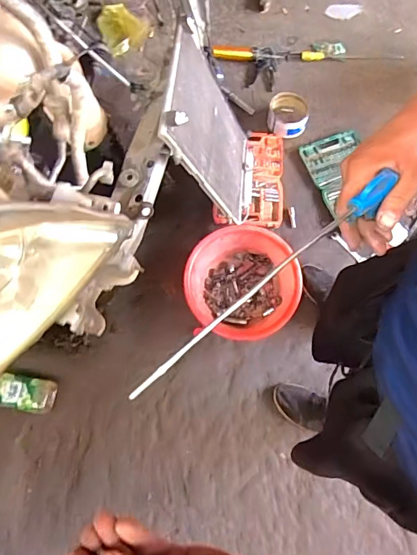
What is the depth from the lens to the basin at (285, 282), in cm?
146.4
